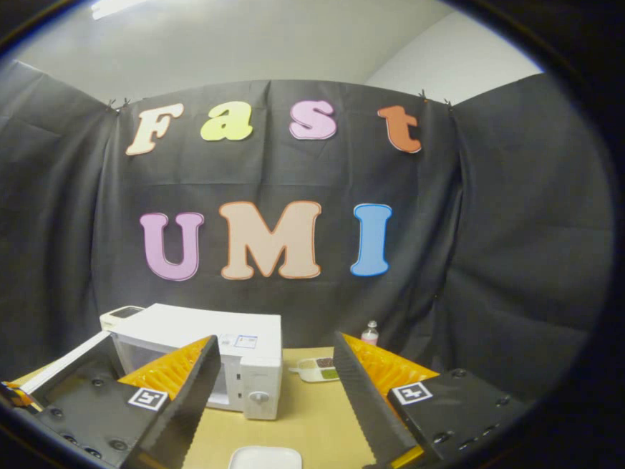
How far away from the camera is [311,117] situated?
868mm

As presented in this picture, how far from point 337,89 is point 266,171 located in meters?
0.596

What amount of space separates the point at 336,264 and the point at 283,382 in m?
0.525

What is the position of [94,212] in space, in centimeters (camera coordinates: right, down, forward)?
(-100.9, -13.4, 70.0)

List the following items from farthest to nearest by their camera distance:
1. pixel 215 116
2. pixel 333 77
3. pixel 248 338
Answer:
1. pixel 333 77
2. pixel 215 116
3. pixel 248 338

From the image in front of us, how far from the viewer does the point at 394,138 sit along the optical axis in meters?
0.896

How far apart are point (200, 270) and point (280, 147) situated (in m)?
0.643

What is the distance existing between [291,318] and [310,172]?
2.168ft

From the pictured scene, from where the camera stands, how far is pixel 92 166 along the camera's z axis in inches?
26.44

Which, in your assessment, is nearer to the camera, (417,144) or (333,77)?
(417,144)

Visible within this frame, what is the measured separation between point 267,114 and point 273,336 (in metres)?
0.928

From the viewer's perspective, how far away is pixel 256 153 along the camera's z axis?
2.715ft

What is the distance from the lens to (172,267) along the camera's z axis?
777 mm

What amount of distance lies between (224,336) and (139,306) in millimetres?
610

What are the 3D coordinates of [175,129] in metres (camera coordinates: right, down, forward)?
(-0.568, -0.530, 0.765)

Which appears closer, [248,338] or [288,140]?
[248,338]

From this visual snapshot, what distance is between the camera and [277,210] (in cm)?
84.7

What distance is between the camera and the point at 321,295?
0.873 meters

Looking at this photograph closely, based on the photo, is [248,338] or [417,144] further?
[417,144]

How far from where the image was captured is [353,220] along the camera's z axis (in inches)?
34.99

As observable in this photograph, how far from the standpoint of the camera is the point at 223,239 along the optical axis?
0.810 metres

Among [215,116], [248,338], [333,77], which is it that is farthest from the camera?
[333,77]

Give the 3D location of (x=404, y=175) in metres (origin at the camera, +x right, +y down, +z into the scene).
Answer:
(0.406, -0.289, 0.910)
